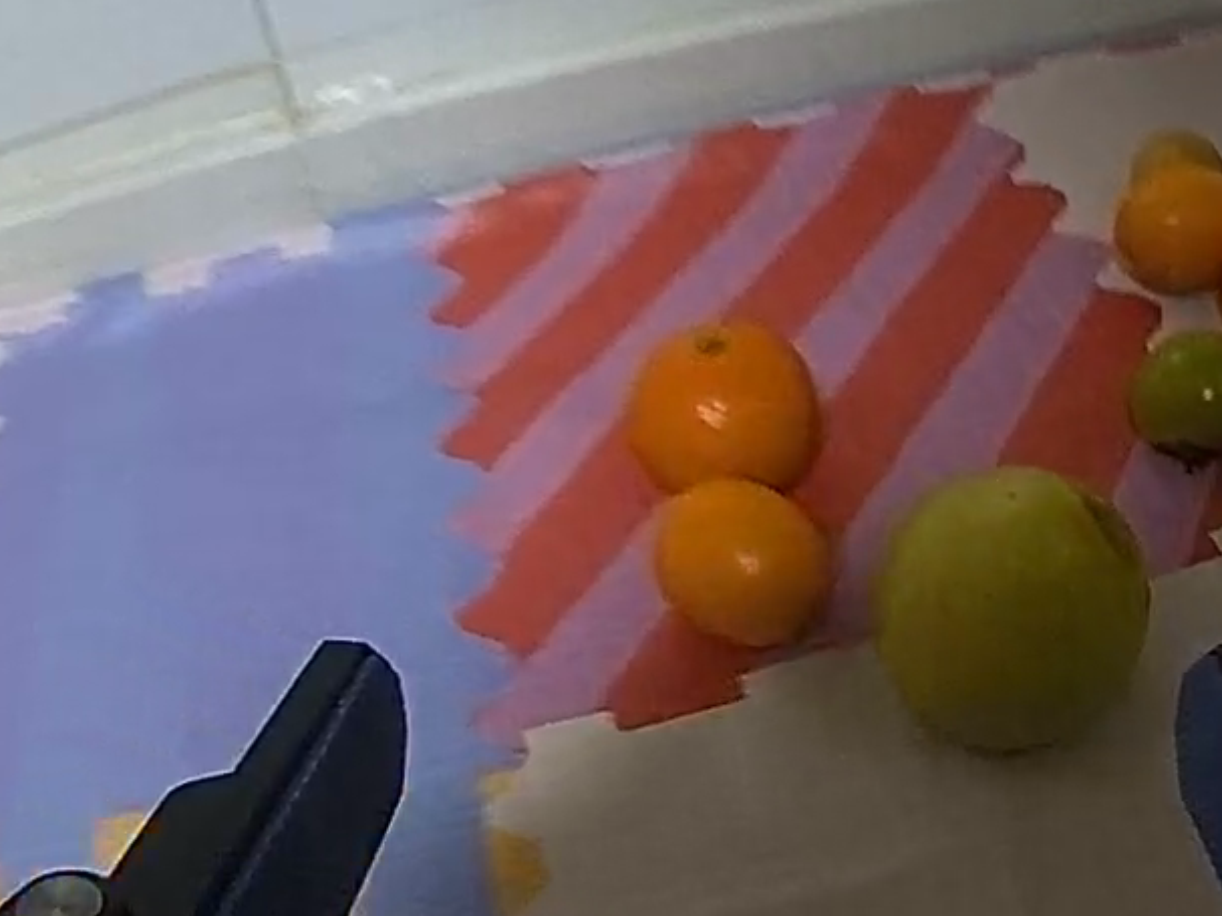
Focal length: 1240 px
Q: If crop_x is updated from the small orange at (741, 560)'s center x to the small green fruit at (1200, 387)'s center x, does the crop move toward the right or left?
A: right
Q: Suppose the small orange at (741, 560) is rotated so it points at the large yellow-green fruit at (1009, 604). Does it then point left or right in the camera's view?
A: right
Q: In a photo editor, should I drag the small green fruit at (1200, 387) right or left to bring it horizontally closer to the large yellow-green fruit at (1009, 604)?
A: left
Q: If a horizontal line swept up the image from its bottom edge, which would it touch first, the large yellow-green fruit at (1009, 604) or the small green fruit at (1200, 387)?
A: the large yellow-green fruit
